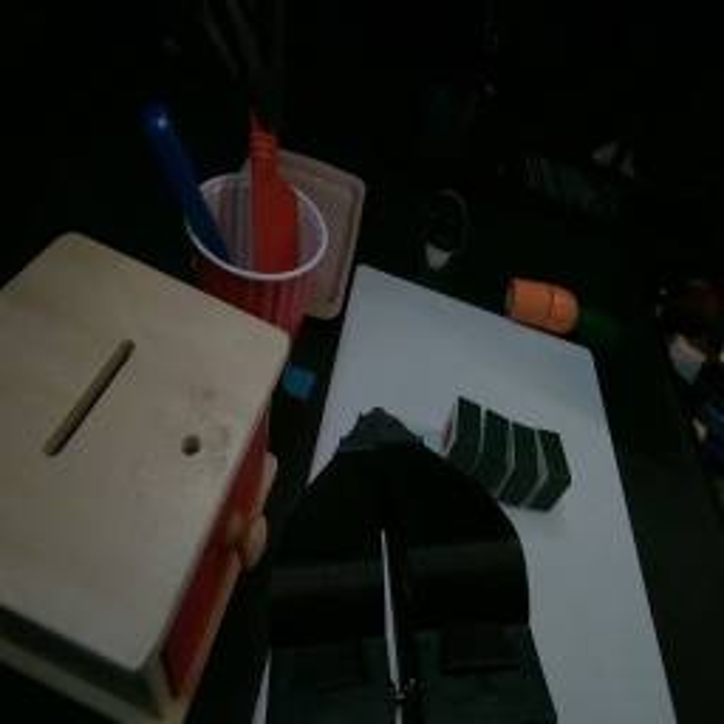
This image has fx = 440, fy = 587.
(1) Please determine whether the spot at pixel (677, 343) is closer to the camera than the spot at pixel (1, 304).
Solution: No.
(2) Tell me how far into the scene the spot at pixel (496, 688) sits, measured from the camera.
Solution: 65 millimetres.
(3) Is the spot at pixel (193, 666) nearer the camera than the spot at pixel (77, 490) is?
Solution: No.
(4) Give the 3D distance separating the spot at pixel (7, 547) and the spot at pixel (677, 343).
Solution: 732 millimetres.
